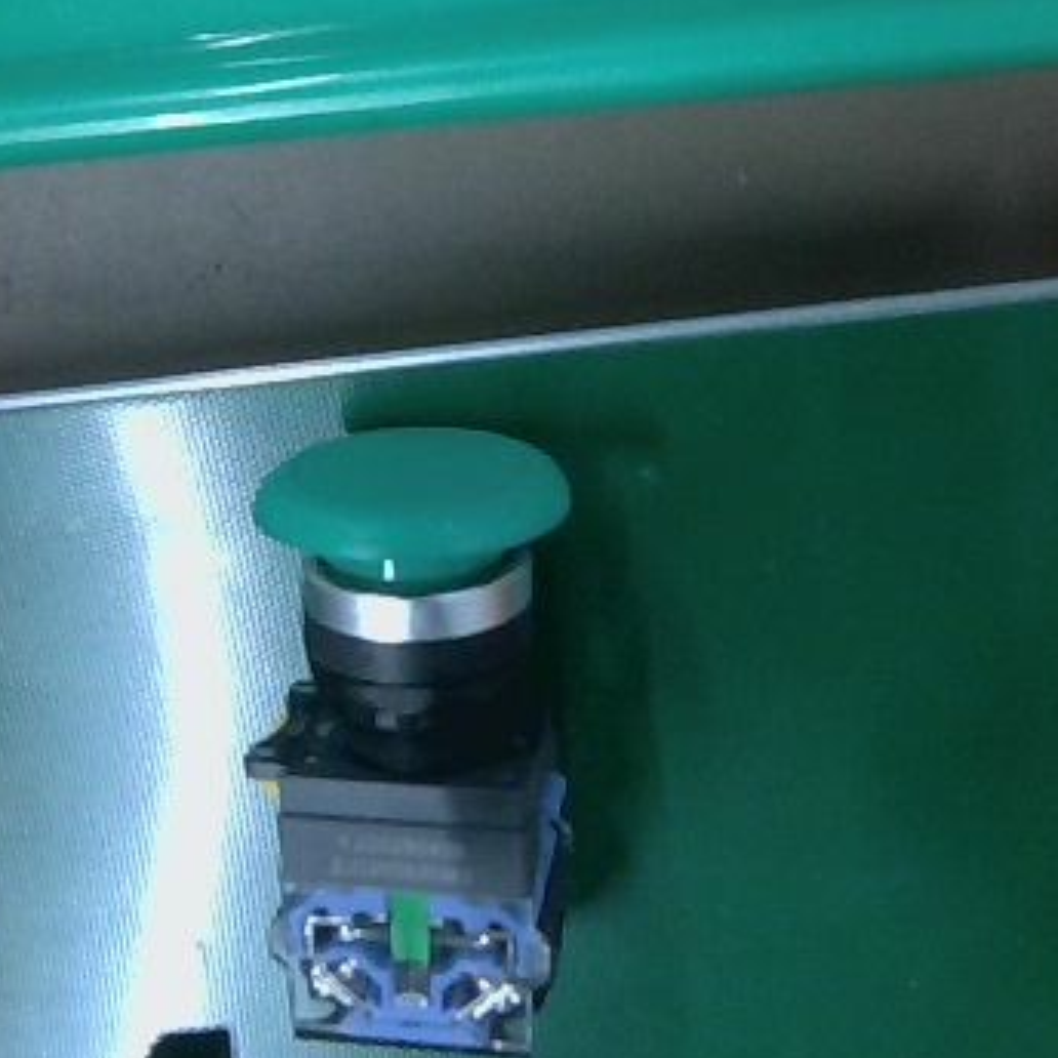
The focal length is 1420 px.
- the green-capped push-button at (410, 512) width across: 3.8 cm
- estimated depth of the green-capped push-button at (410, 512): 16.7 cm
